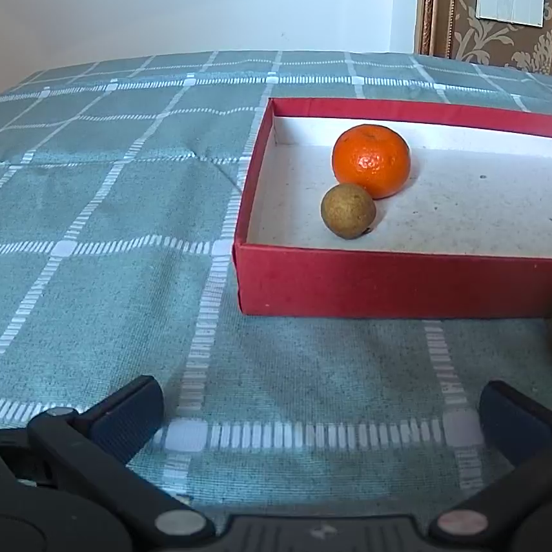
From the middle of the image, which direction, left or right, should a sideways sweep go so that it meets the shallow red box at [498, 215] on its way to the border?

Right

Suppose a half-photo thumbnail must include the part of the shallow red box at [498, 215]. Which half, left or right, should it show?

Right

